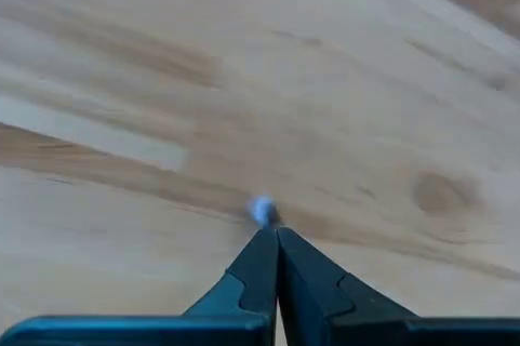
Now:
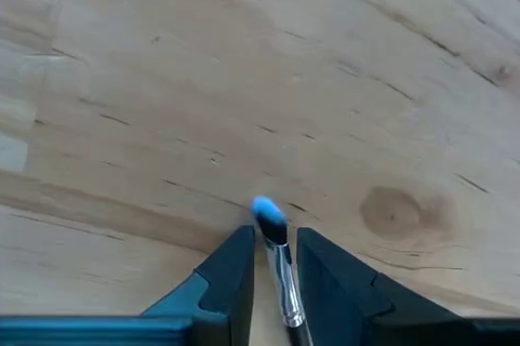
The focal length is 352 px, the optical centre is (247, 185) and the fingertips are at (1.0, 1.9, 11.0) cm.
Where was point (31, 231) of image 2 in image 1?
[177, 219]
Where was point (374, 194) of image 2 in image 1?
[421, 178]
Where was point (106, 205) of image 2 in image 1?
[234, 195]
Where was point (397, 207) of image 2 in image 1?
[439, 189]
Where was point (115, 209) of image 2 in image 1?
[240, 198]
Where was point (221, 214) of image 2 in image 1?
[311, 199]
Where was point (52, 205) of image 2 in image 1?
[196, 197]
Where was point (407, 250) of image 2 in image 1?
[451, 227]
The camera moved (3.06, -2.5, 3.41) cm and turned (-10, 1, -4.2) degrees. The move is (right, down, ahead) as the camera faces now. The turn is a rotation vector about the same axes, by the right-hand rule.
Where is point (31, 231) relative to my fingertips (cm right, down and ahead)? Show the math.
In image 1: (177, 219)
Lens distortion: small
Without the rotation = (177, 219) rotated by (10, -1, 4.2) degrees = (171, 152)
Parallax in x = 171 - 31 = 140 px
Pixels from centre = 171 - 247 = -76 px
Depth = (focal length * move right - pixels from centre * move ahead) / parallax = (352 * 3.06 - (-76) * 3.41) / 140 = (1077.12 - (-259.16)) / 140 = 1336.28 / 140 = 9.5 cm
Right of the camera = (x - centre x) * depth / focal length = (31 - 247) * 9.5 / 352 = -5.8 cm
Down from the camera = (y - centre y) * depth / focal length = (231 - 185) * 9.5 / 352 = 1.2 cm
Offset = (right, down, depth) - fingertips = (-5.8, 1.2, 9.5) - (1.0, 1.9, 11.0) = (-6.8, -0.7, -1.5) cm
Between the fingers? no
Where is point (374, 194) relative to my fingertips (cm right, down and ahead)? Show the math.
In image 1: (421, 178)
Lens distortion: small
Without the rotation = (421, 178) rotated by (10, -1, 4.2) degrees = (418, 129)
Parallax in y = 129 - 194 = -65 px
Pixels from centre = 129 - 185 = -56 px
Depth = (focal length * move down - pixels from centre * move ahead) / parallax = (352 * (-2.5) - (-56) * 3.41) / (-65) = (-880 - (-190.96)) / (-65) = -689.04 / (-65) = 10.6 cm
Right of the camera = (x - centre x) * depth / focal length = (374 - 247) * 10.6 / 352 = 3.8 cm
Down from the camera = (y - centre y) * depth / focal length = (194 - 185) * 10.6 / 352 = 0.3 cm
Offset = (right, down, depth) - fingertips = (3.8, 0.3, 10.6) - (1.0, 1.9, 11.0) = (2.8, -1.6, -0.4) cm
Between the fingers? maybe
